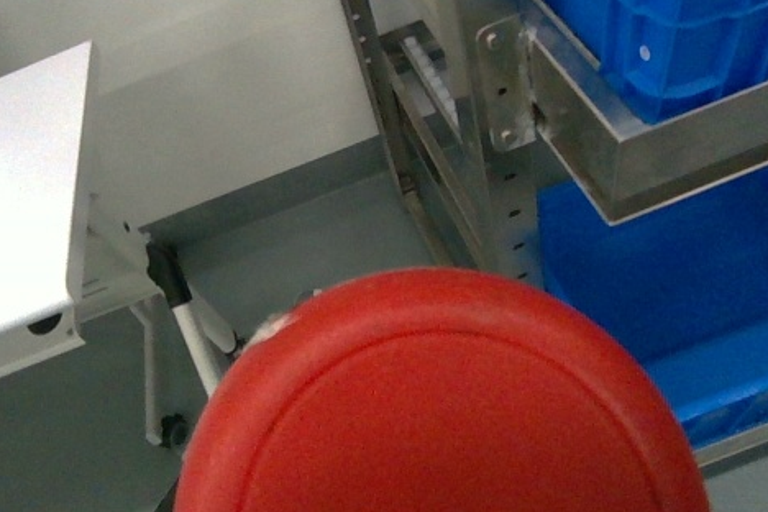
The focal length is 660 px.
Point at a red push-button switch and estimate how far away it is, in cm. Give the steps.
Location: (440, 442)
Edges: (199, 424), (678, 424)
Span in the image = 678 - 199 = 479 px
Real span ≈ 5.3 cm
Distance = focal length × real span / span in the image = 660 × 5.3 / 479 = 7.3 cm
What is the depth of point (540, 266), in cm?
70.4
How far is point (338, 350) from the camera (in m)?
0.073
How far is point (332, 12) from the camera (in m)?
1.278
